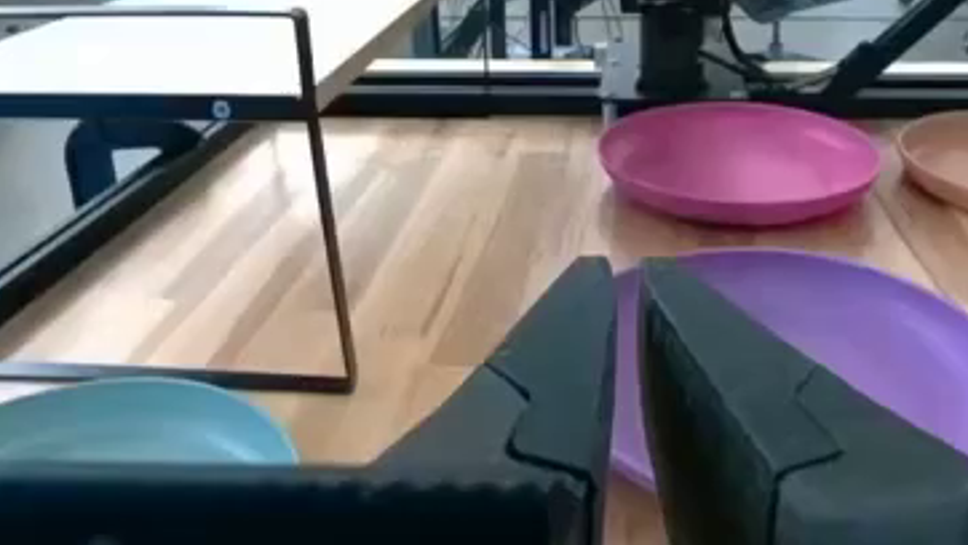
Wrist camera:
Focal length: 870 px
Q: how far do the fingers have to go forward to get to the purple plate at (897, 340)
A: ~10 inches
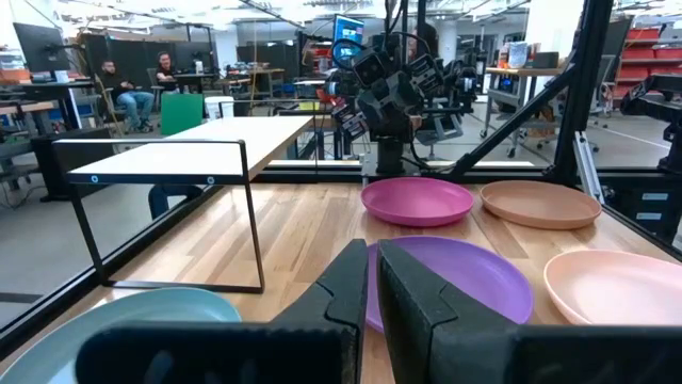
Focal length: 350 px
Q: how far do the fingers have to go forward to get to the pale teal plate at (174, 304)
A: ~8 inches
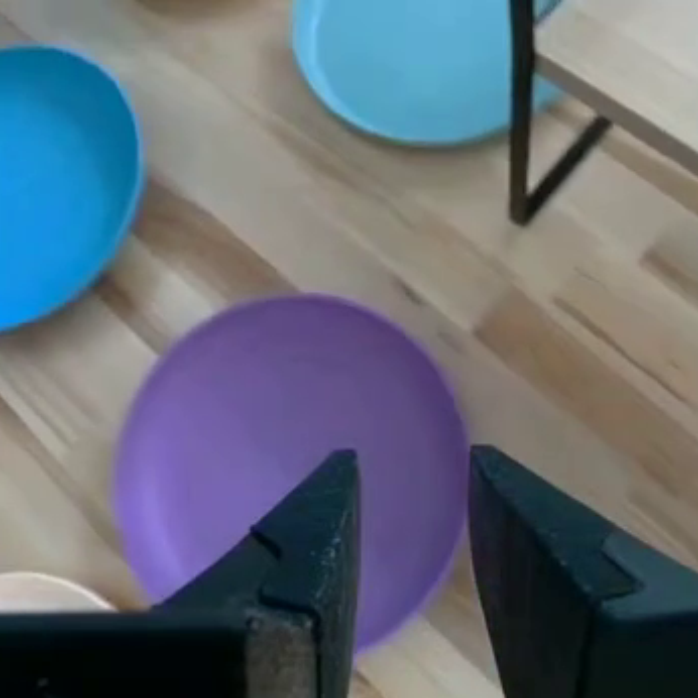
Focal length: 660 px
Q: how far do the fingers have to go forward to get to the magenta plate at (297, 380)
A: ~10 inches
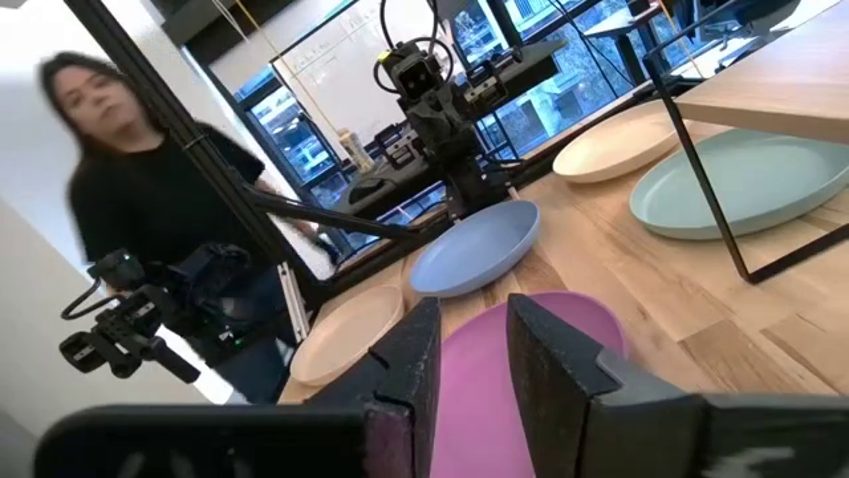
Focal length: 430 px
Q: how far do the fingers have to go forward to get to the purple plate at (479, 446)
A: ~6 inches
